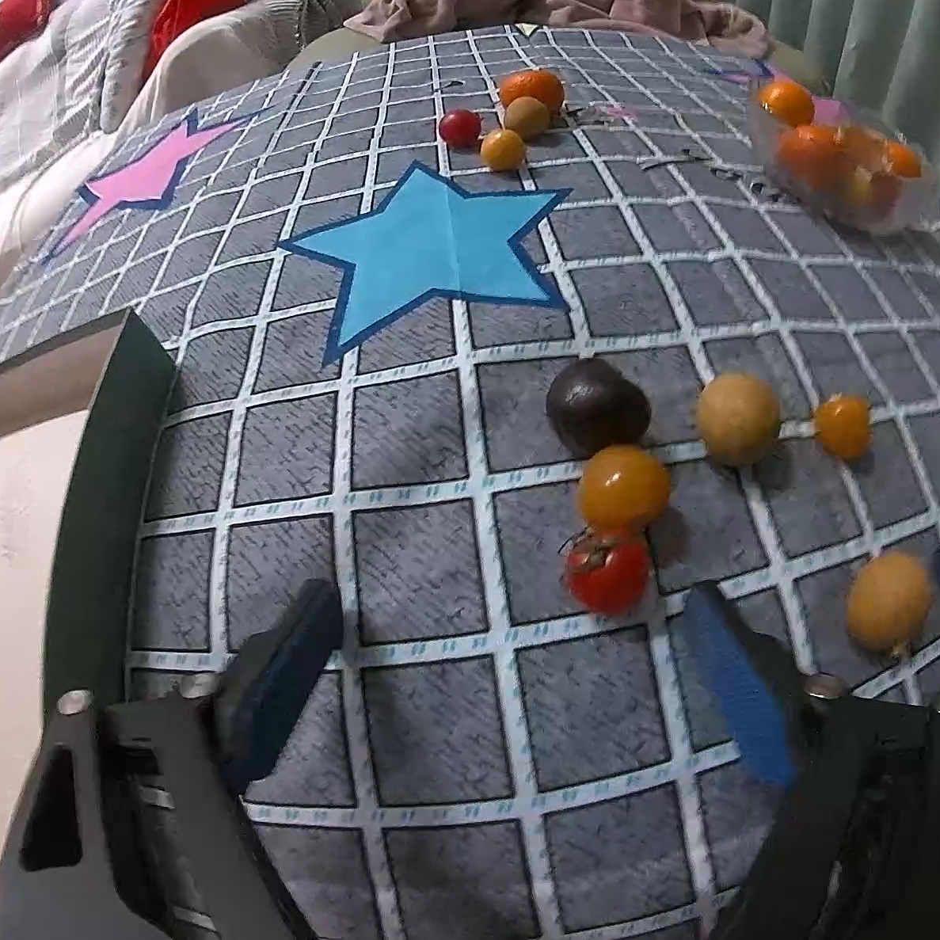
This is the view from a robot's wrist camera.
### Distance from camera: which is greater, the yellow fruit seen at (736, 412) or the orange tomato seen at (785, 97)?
orange tomato

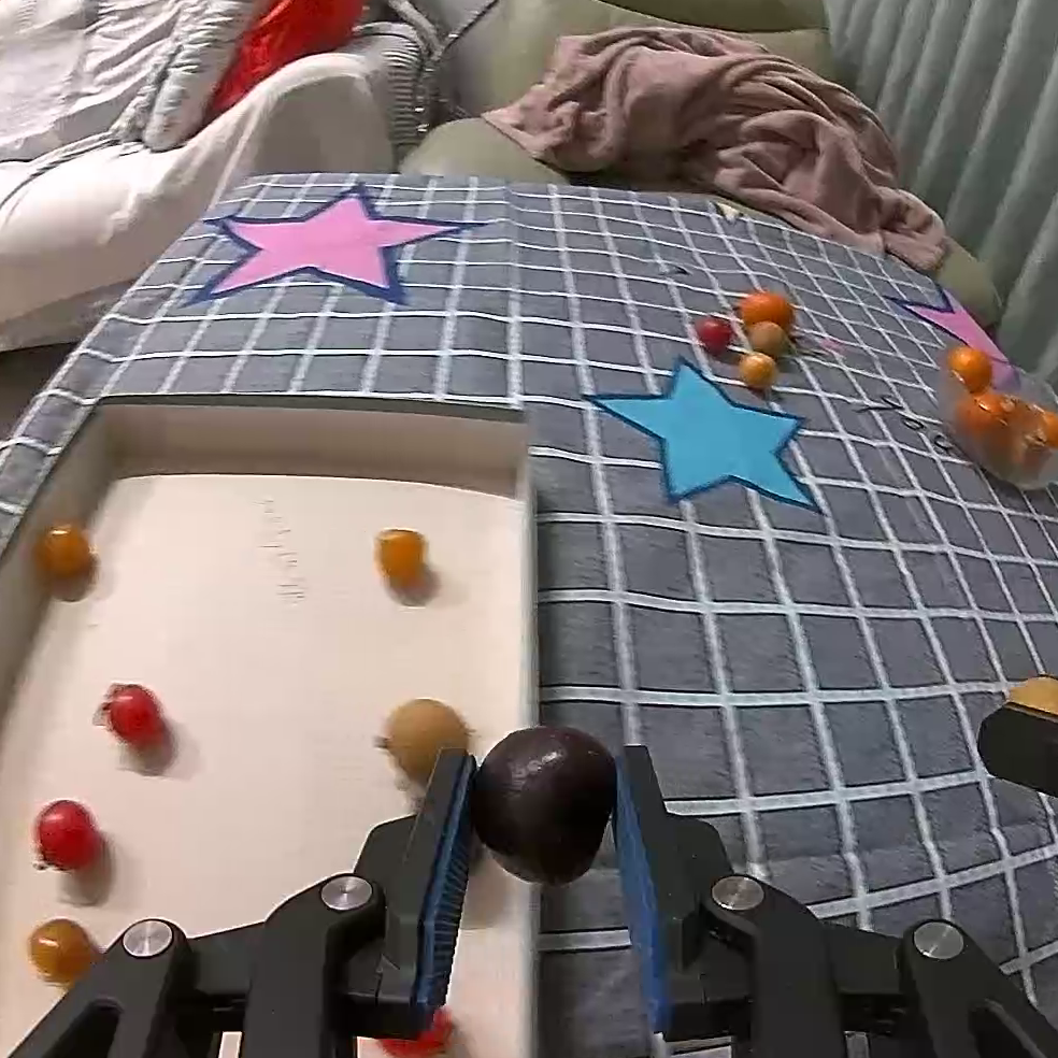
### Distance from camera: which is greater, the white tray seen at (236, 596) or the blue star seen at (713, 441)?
blue star

